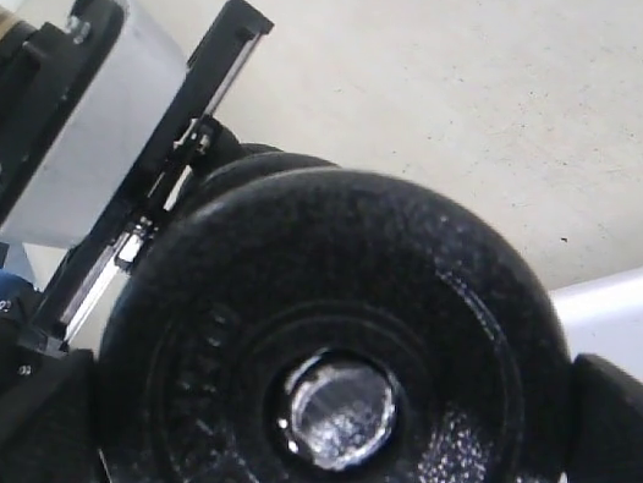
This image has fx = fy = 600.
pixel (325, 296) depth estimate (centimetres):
9.1
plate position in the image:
(330, 367)
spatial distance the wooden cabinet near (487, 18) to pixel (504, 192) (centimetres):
no wooden cabinet visible
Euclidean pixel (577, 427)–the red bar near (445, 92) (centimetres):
red bar not visible
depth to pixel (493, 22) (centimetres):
40.9
